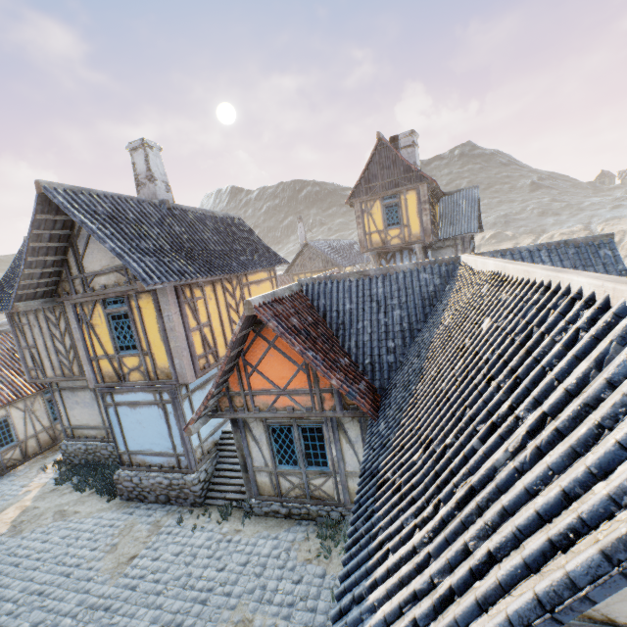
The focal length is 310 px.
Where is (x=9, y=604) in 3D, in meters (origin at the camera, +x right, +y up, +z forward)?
(-7.43, -7.11, 7.65)

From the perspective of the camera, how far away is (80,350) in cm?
1034

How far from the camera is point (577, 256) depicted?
730cm

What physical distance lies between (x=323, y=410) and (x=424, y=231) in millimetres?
13239

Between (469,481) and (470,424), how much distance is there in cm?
61

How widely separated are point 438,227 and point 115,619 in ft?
74.4

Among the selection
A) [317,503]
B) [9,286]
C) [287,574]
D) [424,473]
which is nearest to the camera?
[424,473]

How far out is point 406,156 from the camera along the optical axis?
901 inches

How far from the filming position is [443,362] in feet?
15.5

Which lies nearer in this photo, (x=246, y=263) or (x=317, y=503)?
(x=317, y=503)

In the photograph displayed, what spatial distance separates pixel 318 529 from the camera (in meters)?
8.05

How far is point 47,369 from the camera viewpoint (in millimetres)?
12312

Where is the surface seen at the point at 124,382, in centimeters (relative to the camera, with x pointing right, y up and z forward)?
(-603, -221, 1003)

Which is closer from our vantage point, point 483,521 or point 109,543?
point 483,521

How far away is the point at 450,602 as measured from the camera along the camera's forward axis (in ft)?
6.64

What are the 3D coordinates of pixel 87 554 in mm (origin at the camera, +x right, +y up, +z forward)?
(-6325, -6737, 8781)

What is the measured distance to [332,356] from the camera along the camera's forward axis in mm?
7266

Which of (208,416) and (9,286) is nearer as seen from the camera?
(208,416)

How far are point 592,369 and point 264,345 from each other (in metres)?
6.25

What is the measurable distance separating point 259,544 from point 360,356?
5.59 metres

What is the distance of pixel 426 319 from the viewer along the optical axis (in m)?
7.81

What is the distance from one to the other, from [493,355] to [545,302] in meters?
0.73

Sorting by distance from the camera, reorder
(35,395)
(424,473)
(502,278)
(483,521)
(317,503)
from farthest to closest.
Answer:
(35,395) → (317,503) → (502,278) → (424,473) → (483,521)
